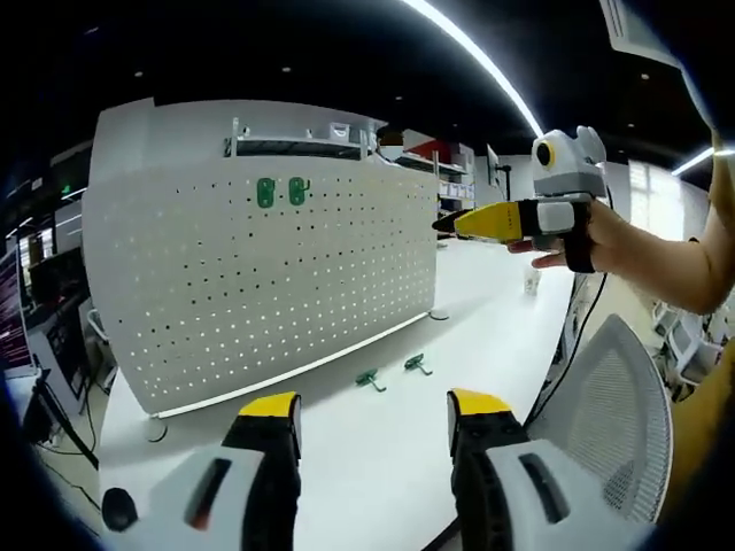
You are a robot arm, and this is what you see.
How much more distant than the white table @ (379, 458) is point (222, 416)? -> 4.4 cm, approximately.
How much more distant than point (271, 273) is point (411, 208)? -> 17.3 cm, approximately.
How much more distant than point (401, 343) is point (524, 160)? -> 383.3 cm, approximately.
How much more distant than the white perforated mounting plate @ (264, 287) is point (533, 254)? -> 110.5 cm, approximately.
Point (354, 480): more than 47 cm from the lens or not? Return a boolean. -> false
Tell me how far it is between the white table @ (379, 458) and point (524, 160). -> Looks like 621.0 cm.
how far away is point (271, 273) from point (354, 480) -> Around 30.6 cm, point to point.
